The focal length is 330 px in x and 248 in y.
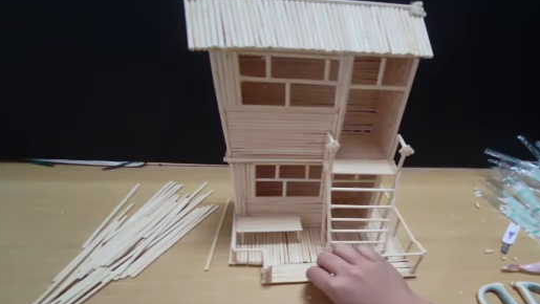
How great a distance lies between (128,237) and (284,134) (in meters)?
0.28

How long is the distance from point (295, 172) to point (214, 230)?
0.547 feet

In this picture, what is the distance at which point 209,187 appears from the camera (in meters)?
0.61

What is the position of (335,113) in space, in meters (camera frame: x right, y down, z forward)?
(0.069, -0.051, 0.375)

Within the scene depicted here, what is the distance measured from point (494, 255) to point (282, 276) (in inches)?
12.19

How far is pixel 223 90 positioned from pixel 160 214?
280mm

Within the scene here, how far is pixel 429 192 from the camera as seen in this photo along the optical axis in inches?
22.57

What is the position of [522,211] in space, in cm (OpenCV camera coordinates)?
(43.2, 11.6, 50.2)

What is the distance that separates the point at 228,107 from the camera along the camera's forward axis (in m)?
0.37

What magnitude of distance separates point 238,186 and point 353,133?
0.19 metres

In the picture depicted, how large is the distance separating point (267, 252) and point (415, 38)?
0.34 m

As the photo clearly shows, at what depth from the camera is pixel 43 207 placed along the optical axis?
0.58 metres

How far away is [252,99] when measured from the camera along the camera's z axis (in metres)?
0.47

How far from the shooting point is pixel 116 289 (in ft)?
1.21

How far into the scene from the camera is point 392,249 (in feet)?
1.37

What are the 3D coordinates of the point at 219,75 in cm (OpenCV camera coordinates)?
(-4.1, -8.3, 35.8)

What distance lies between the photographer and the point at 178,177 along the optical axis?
2.139 ft

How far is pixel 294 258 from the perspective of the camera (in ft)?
1.33
